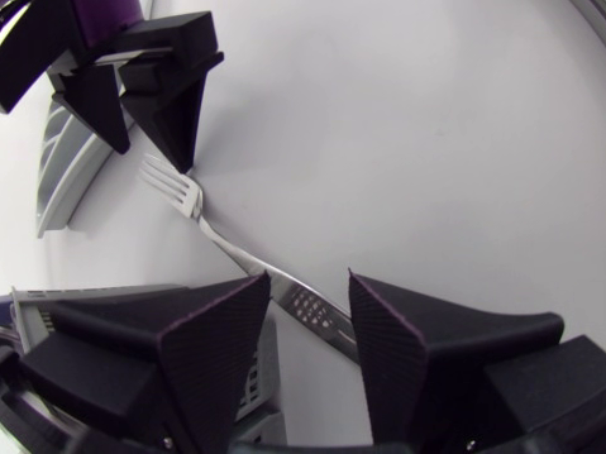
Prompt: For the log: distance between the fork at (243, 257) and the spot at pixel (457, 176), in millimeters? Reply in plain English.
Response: Straight-line distance, the fork at (243, 257) to the spot at pixel (457, 176): 112 mm.

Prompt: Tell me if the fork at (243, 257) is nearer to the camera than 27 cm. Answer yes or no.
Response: yes

